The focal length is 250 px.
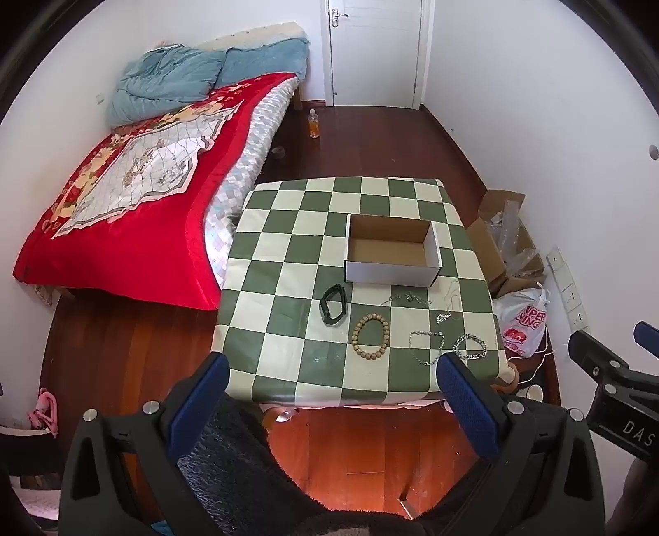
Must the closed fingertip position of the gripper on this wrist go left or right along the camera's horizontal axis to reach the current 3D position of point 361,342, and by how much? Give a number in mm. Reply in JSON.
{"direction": "right", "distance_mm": 54}

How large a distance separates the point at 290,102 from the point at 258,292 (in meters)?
2.34

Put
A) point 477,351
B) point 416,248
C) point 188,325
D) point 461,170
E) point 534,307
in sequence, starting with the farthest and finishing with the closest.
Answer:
point 461,170 > point 188,325 > point 534,307 > point 416,248 > point 477,351

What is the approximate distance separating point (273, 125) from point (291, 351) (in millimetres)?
1017

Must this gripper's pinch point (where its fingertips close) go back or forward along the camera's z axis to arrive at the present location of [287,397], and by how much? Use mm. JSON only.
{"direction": "forward", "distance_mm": 258}

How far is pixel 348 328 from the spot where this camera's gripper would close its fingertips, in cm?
32.6

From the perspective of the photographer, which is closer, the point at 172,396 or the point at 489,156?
the point at 172,396

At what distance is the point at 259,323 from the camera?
0.46 metres

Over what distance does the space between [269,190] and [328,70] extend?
196.3 cm

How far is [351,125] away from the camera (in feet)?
5.90

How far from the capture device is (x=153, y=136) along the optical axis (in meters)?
1.00

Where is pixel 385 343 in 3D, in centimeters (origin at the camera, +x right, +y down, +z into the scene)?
(9.5, 11.3, 42.6)

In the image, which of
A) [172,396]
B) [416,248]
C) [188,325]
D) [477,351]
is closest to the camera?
[172,396]

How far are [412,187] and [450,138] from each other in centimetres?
141.4

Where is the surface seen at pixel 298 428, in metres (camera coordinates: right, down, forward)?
(-0.105, 0.484, 0.716)

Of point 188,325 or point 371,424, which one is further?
point 188,325

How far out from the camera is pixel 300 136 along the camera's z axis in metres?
1.70

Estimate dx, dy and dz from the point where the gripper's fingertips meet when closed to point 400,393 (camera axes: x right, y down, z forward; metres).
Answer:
(0.117, 0.159, 0.255)

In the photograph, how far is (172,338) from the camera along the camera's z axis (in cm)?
89.5

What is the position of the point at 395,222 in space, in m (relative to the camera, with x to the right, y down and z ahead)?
(0.134, -0.117, 0.507)

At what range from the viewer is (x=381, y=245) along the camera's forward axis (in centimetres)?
54.6

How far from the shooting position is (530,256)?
788 millimetres

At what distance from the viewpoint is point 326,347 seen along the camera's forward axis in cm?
43.2

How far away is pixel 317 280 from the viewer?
0.51 m

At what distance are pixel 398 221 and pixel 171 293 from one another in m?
0.71

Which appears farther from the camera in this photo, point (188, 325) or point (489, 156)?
point (489, 156)

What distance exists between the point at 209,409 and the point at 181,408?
19mm
